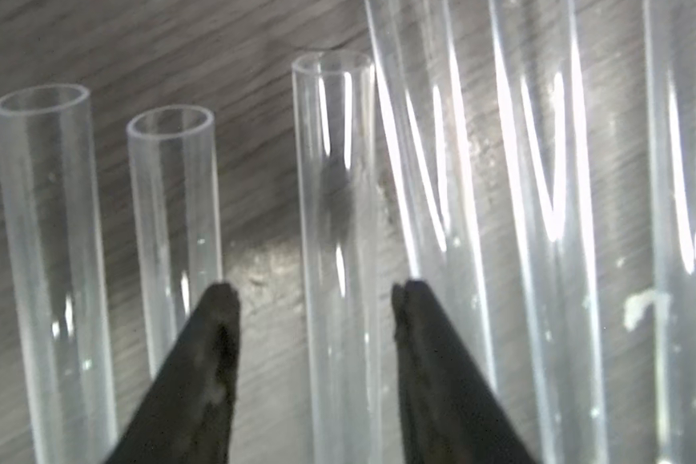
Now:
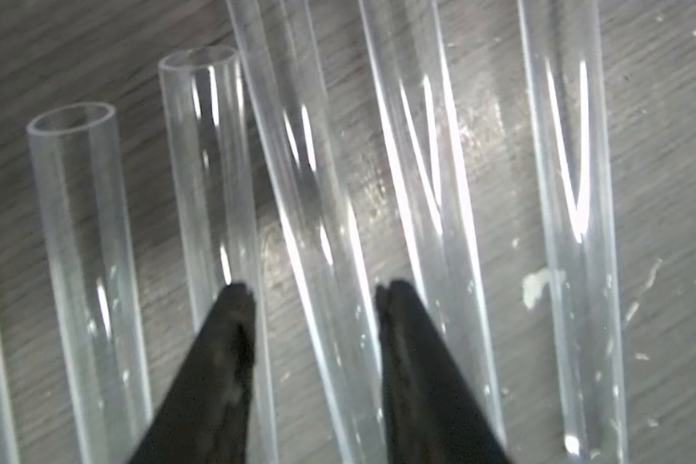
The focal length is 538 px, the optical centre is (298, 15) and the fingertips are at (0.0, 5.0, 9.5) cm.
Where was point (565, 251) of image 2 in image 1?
[674, 273]
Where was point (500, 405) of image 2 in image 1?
[601, 428]
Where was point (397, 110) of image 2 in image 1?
[520, 121]
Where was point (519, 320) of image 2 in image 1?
[619, 341]
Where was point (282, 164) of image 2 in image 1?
[407, 169]
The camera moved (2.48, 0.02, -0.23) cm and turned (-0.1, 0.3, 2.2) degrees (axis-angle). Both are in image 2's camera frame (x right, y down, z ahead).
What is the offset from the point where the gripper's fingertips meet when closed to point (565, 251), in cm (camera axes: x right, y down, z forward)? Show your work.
Match in image 1: (674, 273)
Lens distortion: small
Corrected for the turn = (674, 273) rotated by (0.1, -0.3, -2.2) degrees = (679, 256)
Parallax in x = 679 - 565 = 114 px
Pixels from centre = 679 - 298 = 381 px
Depth = (focal length · move right - pixels from centre · move ahead) / parallax = (538 · 2.48 - 381 · (-0.23)) / 114 = (1334.24 - (-87.63)) / 114 = 1421.87 / 114 = 12.5 cm
Right of the camera ≈ 6.2 cm
Down from the camera ≈ 5.1 cm
From the fingertips = (right, down, depth) - fingertips = (6.2, 5.1, 12.5) - (0.0, 5.0, 9.5) = (6.2, 0.1, 3.0) cm
Would the fingertips close on that exact spot? no
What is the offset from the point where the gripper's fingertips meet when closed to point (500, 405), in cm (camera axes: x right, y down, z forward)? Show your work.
Match in image 1: (601, 428)
Lens distortion: small
Corrected for the turn = (601, 428) rotated by (0.1, -0.3, -2.2) degrees = (612, 413)
Parallax in x = 612 - 500 = 112 px
Pixels from centre = 612 - 298 = 314 px
Depth = (focal length · move right - pixels from centre · move ahead) / parallax = (538 · 2.48 - 314 · (-0.23)) / 112 = (1334.24 - (-72.22)) / 112 = 1406.46 / 112 = 12.6 cm
Right of the camera ≈ 4.7 cm
Down from the camera ≈ 8.6 cm
From the fingertips = (right, down, depth) - fingertips = (4.7, 8.6, 12.6) - (0.0, 5.0, 9.5) = (4.7, 3.6, 3.1) cm
Would the fingertips close on that exact spot? no
